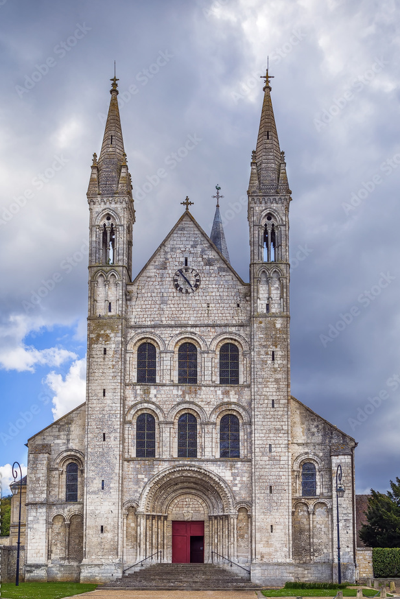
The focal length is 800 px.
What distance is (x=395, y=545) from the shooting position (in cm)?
4381

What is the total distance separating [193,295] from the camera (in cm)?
4247

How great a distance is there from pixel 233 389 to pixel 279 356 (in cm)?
290

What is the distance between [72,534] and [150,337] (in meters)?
10.7

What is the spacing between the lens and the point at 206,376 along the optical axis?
41.2m

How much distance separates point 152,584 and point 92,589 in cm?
277

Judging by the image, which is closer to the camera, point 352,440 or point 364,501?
point 352,440

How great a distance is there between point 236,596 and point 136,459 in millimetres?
9146

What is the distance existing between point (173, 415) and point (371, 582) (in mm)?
12563

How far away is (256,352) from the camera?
41084 mm

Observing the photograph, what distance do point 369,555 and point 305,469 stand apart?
5109 millimetres

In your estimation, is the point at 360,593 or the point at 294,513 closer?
the point at 360,593

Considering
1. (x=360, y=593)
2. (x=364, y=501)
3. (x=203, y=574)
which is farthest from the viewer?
(x=364, y=501)

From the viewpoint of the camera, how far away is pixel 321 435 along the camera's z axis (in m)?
40.7

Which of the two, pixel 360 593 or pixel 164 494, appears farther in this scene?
pixel 164 494

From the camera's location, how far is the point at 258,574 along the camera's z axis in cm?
3811

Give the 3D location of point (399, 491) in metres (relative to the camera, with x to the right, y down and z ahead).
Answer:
(11.69, 11.30, 46.99)

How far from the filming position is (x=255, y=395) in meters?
40.5

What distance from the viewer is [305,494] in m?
40.2

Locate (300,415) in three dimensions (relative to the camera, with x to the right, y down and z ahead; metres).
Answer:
(5.15, 5.97, 41.01)

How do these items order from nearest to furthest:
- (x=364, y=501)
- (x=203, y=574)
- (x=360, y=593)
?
(x=360, y=593) < (x=203, y=574) < (x=364, y=501)

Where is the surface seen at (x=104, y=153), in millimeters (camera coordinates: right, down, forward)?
(-5351, -8171, 44979)

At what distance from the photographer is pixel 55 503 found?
4048cm
